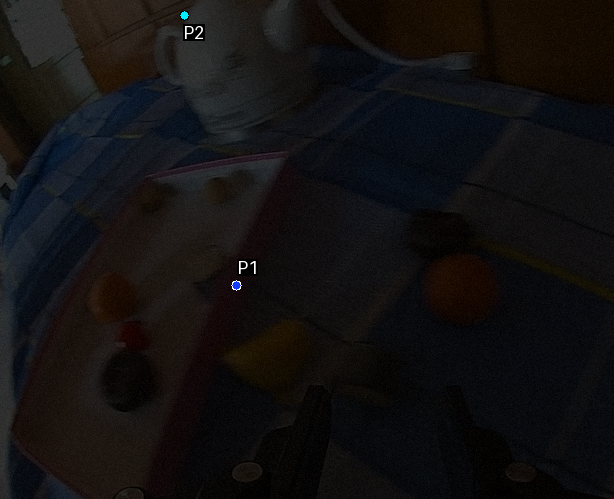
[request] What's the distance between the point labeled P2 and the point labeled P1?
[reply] Just about 71.9 cm.
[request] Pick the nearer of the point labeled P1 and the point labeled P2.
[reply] the point labeled P1
